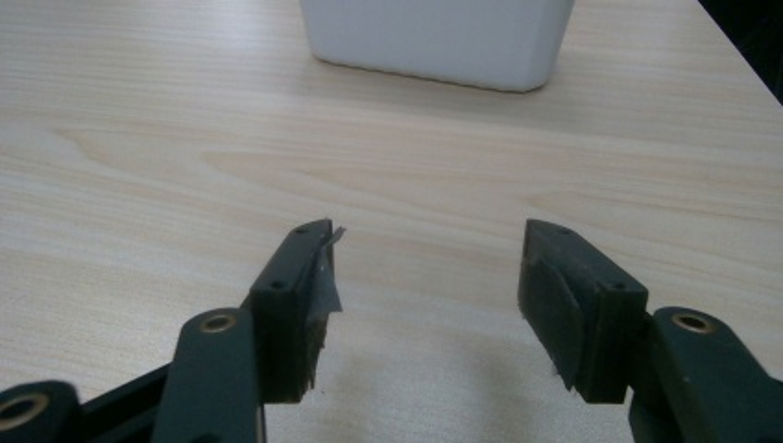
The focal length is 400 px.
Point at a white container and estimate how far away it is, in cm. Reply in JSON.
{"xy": [482, 43], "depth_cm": 20.2}
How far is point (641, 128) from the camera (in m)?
0.195
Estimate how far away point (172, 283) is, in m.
0.143
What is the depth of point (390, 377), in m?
0.119
